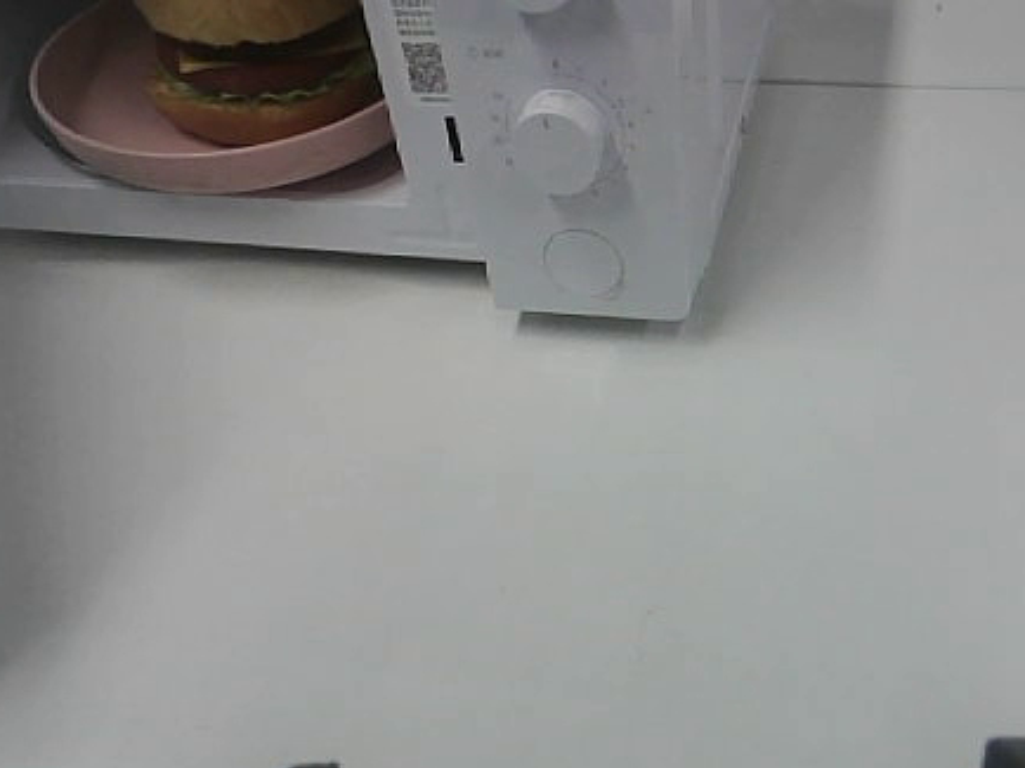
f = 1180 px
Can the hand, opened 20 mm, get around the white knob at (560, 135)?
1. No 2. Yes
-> 1.
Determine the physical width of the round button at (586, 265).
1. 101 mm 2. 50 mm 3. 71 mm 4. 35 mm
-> 4.
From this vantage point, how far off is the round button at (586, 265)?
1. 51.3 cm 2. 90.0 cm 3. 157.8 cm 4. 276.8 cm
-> 1.
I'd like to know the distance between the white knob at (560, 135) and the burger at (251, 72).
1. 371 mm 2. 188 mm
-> 2.
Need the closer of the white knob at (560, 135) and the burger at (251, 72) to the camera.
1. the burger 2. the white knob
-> 2.
